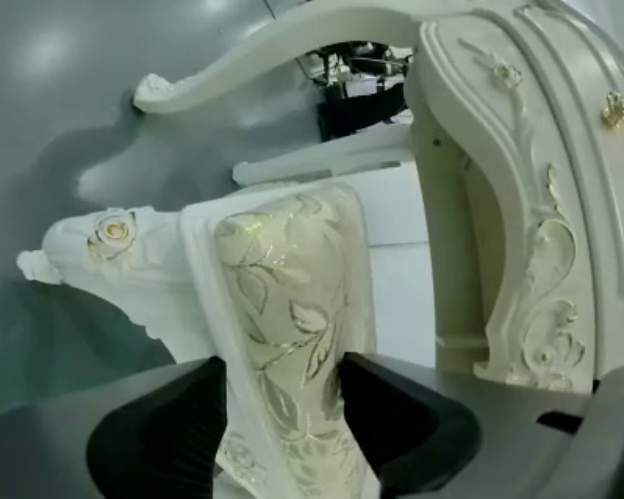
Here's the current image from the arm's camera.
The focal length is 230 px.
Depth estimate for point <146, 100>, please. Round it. The estimated depth of point <146, 100> from the camera is 36 centimeters.
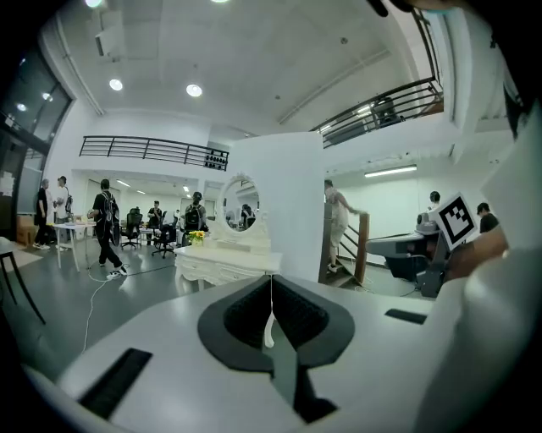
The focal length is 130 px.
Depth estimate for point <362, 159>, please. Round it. The estimated depth of point <362, 159> from the camera is 234 centimeters.
